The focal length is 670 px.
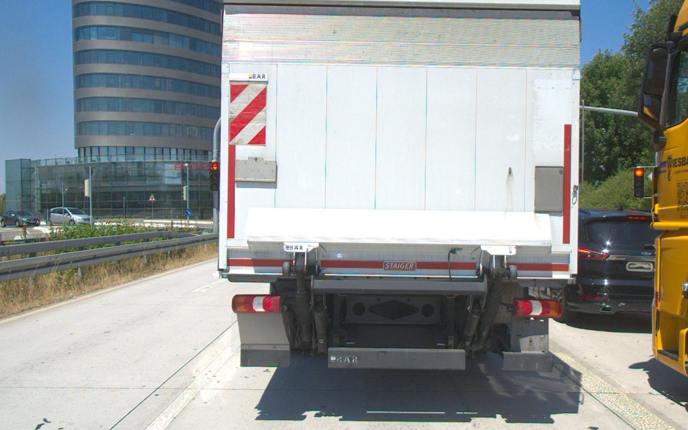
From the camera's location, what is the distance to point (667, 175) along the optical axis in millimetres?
5784

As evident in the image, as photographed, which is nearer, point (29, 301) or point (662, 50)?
point (662, 50)

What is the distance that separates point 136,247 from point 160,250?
168 cm

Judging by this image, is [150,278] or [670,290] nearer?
[670,290]

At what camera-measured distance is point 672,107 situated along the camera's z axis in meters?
5.76

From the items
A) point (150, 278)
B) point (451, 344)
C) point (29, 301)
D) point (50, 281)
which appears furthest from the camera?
point (150, 278)

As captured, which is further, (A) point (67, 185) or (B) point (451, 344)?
(A) point (67, 185)

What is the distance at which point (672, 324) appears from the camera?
5742mm

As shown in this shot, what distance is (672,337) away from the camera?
575cm

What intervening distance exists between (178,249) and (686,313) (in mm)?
16084

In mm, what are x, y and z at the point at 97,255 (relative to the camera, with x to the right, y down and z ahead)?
(-5134, 794, 14062)

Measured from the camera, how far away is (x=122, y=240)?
1615 centimetres

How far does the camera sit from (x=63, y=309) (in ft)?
34.5

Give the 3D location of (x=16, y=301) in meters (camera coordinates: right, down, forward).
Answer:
(-5.17, 1.30, 10.70)

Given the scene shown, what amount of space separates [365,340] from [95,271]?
1127 cm

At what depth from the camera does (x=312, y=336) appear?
16.4ft

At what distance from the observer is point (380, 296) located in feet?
16.7

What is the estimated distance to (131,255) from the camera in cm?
1598

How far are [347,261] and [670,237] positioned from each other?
2.96m

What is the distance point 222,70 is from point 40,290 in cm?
851

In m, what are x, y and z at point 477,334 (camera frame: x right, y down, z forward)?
(0.99, 0.85, 4.91)

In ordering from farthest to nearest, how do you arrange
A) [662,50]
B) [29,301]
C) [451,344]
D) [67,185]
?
1. [67,185]
2. [29,301]
3. [662,50]
4. [451,344]

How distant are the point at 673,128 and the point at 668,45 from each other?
27.6 inches
